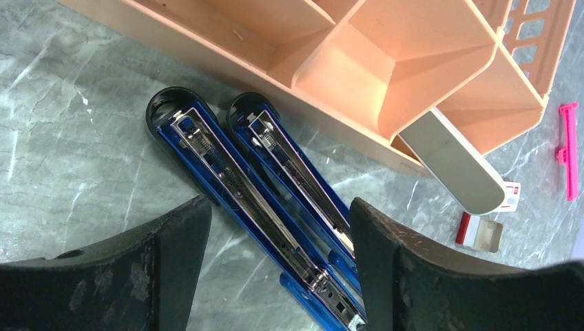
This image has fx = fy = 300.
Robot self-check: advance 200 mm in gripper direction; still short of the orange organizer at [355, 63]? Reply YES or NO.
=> NO
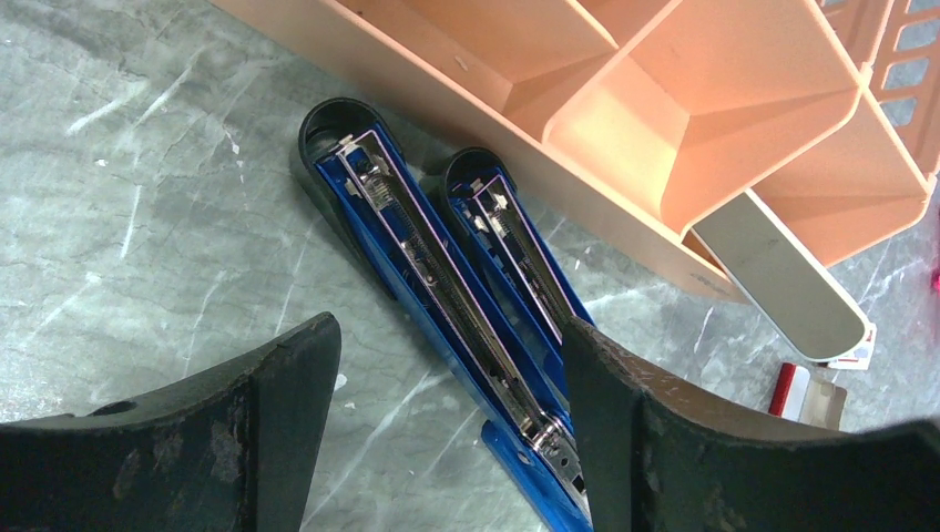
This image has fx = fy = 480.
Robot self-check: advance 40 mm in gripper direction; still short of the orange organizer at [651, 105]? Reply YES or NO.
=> YES
